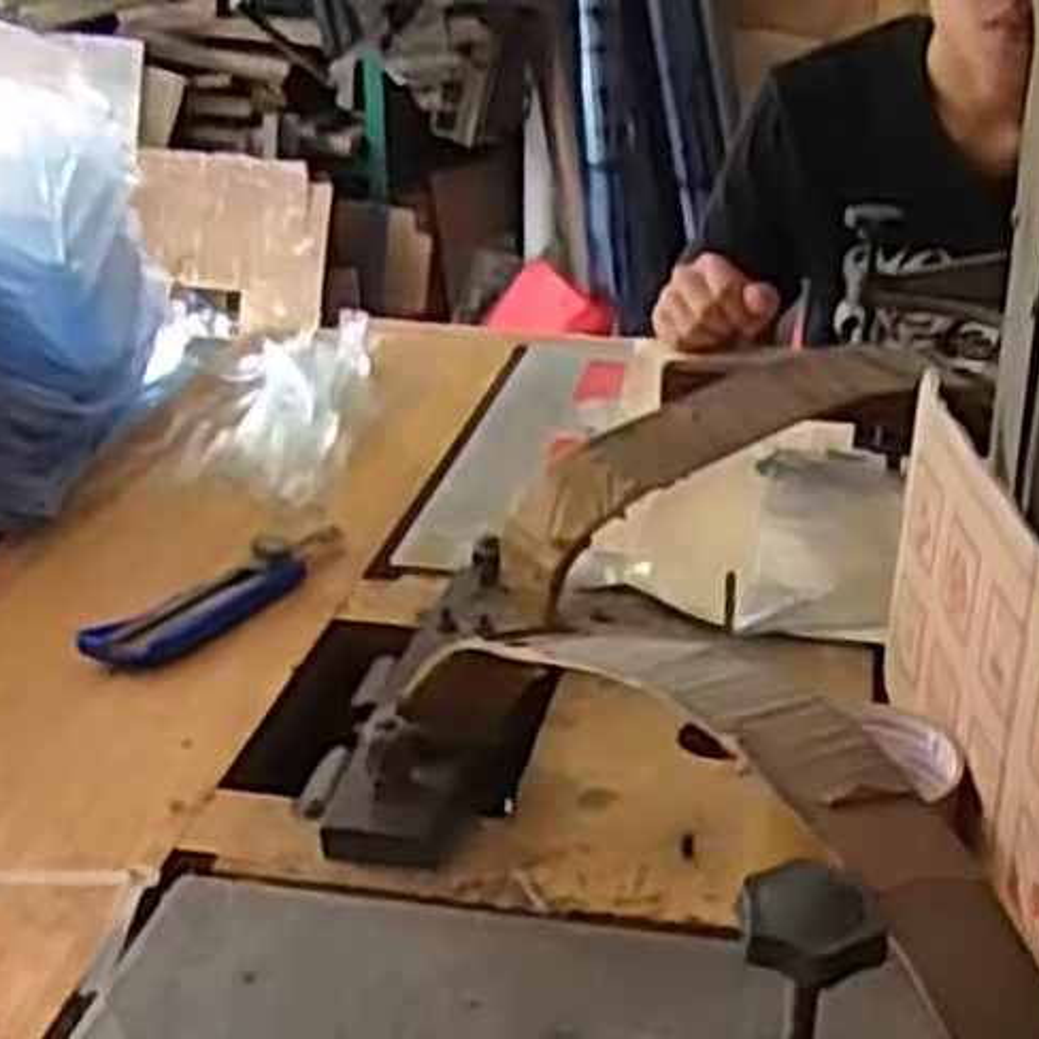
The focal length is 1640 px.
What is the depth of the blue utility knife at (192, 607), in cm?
88.1
